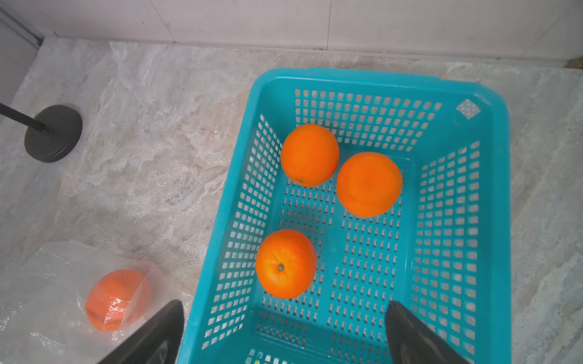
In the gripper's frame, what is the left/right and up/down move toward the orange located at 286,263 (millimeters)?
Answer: 2 mm to the right / 87 mm down
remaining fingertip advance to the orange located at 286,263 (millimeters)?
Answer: 115 mm
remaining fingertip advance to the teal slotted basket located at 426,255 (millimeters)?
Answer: 126 mm
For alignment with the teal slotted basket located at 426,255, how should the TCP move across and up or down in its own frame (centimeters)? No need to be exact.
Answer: 17 cm to the right / 9 cm down
